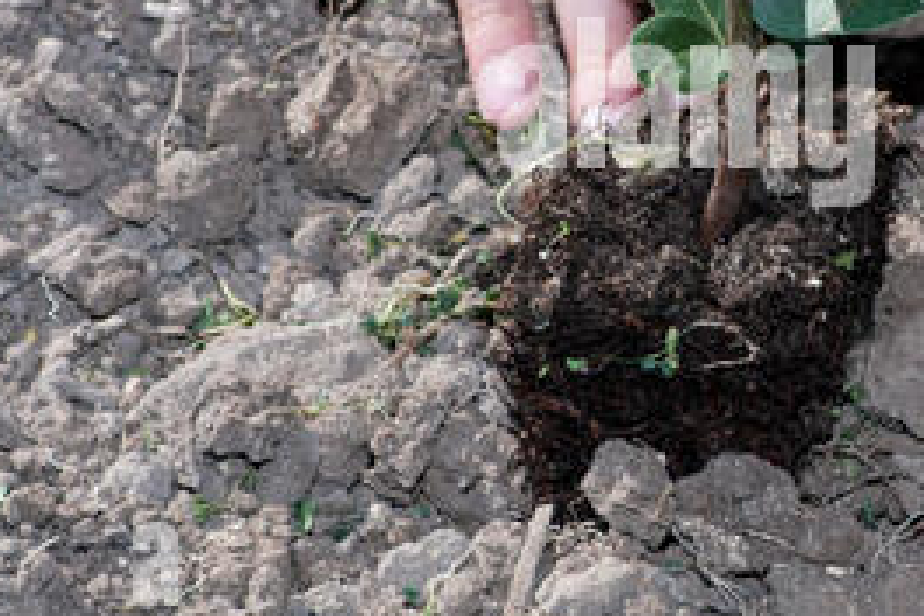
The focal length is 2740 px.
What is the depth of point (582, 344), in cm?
51.3
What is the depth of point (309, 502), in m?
0.539
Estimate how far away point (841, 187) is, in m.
0.519
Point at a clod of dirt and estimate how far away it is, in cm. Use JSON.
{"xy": [680, 320], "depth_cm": 50.7}
